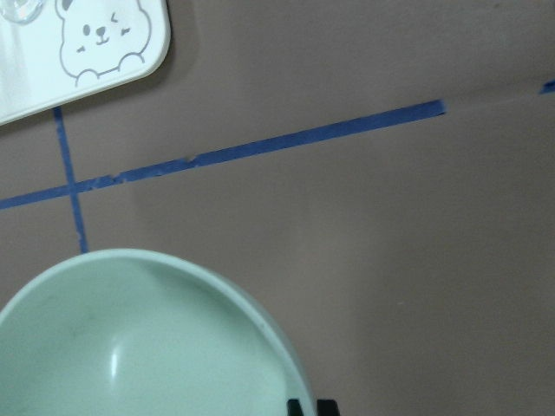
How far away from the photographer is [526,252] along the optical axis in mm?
243

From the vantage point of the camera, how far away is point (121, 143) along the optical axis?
0.350m

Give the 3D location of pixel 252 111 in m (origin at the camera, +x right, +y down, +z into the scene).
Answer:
(-0.019, -0.072, 0.302)

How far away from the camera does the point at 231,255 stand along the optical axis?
32.0 cm

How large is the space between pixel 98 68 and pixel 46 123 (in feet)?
0.270

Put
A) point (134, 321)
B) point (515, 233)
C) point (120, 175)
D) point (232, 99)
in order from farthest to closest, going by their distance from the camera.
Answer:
point (120, 175) > point (232, 99) > point (515, 233) > point (134, 321)

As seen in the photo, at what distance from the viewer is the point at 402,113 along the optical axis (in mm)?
263

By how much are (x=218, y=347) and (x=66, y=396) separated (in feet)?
0.249

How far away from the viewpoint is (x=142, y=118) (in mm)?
340

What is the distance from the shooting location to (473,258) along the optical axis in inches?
10.07

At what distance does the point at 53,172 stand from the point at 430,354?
0.363 meters

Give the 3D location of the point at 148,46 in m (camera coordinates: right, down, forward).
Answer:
(-0.106, -0.131, 0.326)

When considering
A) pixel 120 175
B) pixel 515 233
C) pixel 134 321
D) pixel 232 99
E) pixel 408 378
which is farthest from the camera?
pixel 120 175

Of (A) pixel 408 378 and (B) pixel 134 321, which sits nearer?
(B) pixel 134 321

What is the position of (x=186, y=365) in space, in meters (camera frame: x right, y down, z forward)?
(-0.043, 0.075, 0.189)

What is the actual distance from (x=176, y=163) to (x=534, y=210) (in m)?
0.258

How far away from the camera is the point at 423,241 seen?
0.871ft

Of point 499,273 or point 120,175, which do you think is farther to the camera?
point 120,175

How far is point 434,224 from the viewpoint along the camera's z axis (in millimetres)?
262

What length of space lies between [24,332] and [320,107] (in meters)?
0.217

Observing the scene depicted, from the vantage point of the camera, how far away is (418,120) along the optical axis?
10.23 inches

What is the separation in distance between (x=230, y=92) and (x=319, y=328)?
191mm

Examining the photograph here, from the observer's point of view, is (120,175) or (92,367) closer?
(92,367)
